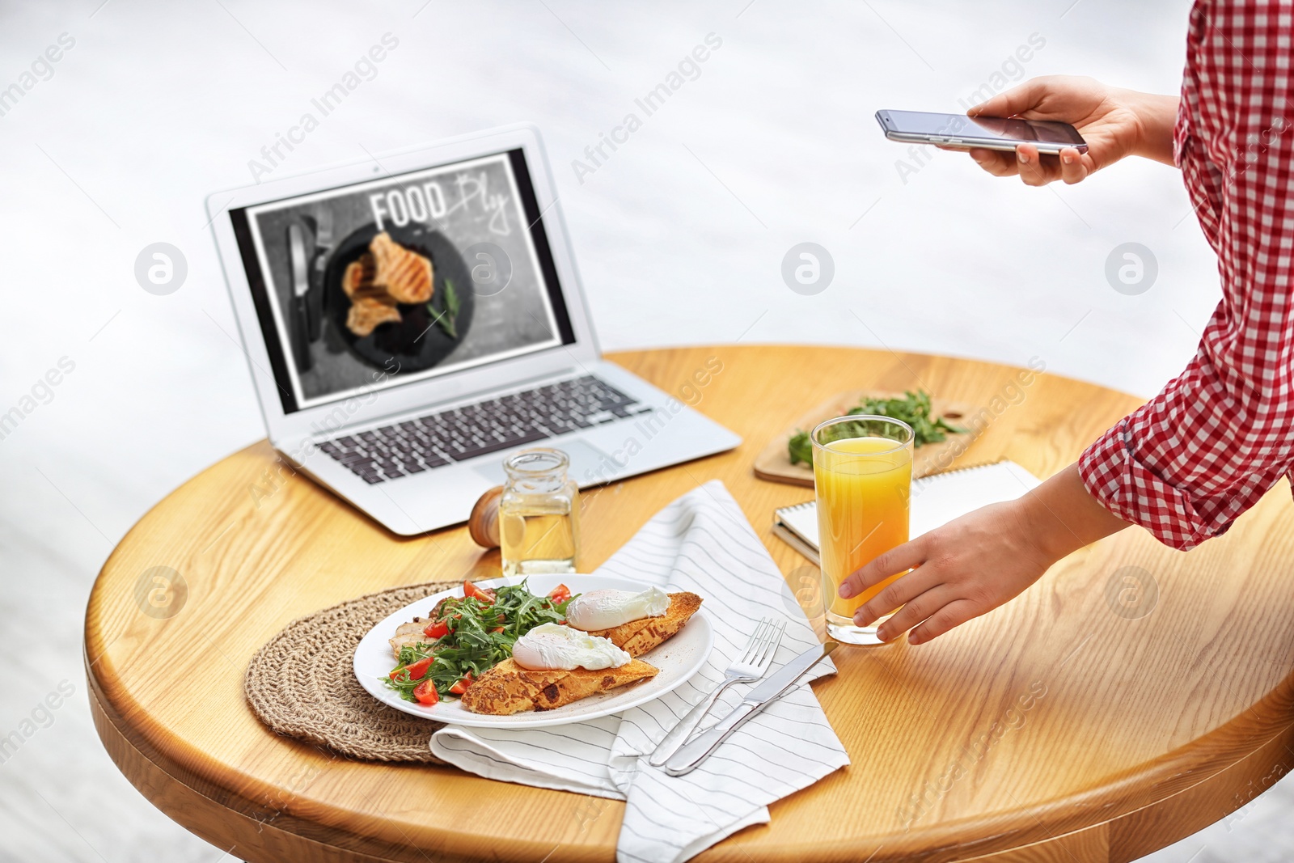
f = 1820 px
distance from the spiral notebook at [923, 505] to the laptop keyboard at [480, 429]?
A. 0.35 m B. 0.16 m
A.
I'm wondering whether the glass of orange juice is less wide than 0.02 m.
A. No B. Yes
A.
Which of the laptop keyboard and the glass of orange juice is at the greater distance from the camera?
A. the glass of orange juice B. the laptop keyboard
B.
What's the real length of the glass of orange juice, longest dimension?
A. 0.08 m B. 0.14 m
B.
